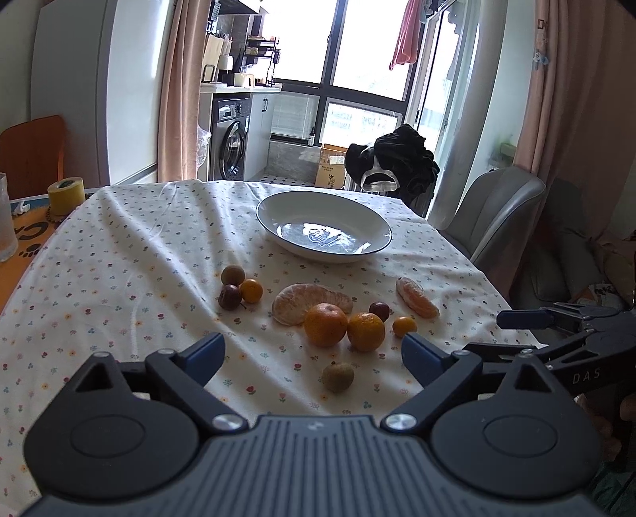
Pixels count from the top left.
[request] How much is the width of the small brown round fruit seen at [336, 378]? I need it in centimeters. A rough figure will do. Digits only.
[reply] 3
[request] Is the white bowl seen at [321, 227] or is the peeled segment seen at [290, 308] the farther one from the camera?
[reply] white bowl
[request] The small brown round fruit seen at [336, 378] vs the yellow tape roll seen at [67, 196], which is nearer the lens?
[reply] small brown round fruit
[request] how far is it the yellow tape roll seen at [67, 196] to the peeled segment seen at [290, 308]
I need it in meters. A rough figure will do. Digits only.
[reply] 0.48
